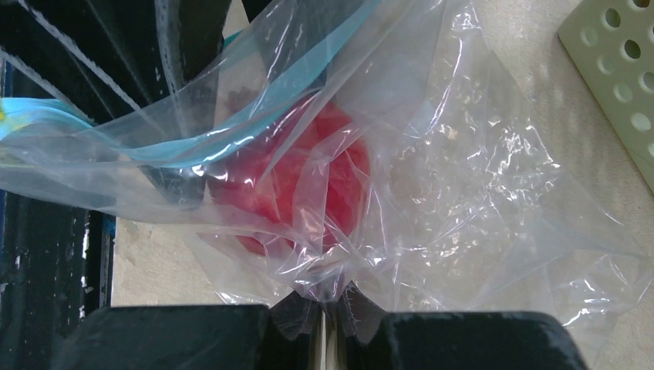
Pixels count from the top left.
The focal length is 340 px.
[request] Need depth of the spot at (532, 228) from the camera. Reply in plain English.
[reply] About 171mm.
[request] What is the direct line distance between the spot at (527, 80) and the spot at (226, 271)? Reply in plain English.
[reply] About 197mm apart.
[request] closer to camera: the spot at (550, 223) or the spot at (226, 271)? Reply in plain English.
[reply] Should be the spot at (550, 223).
[request] I'm wondering how far the spot at (532, 228) is from the spot at (550, 223). Reply in plain English.
[reply] It comes to 9mm.
[request] Estimate, in the real 3D scene, the distance from the spot at (350, 56) to the spot at (463, 99). Reply in plain English.
[reply] Somewhere around 66mm.
